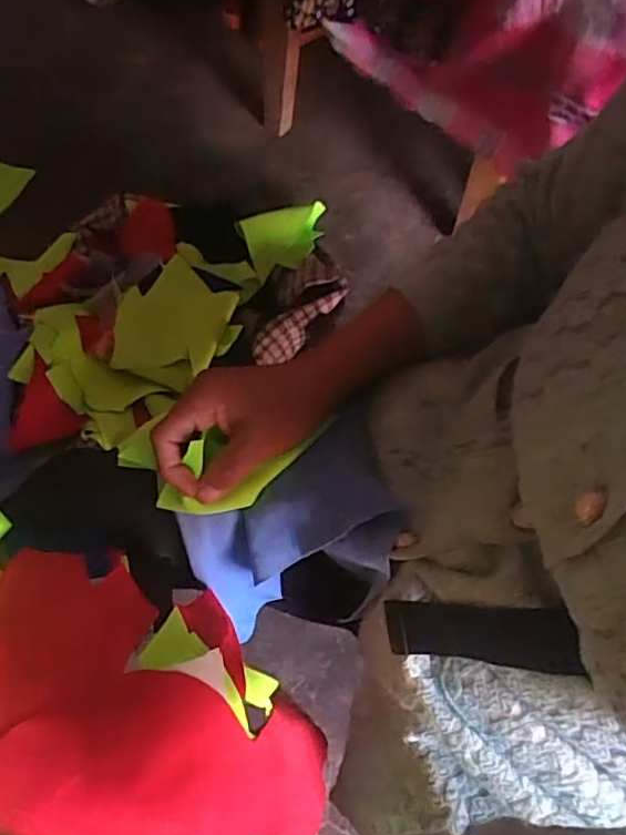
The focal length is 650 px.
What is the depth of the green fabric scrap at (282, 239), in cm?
91.8
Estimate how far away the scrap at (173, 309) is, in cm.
86.6
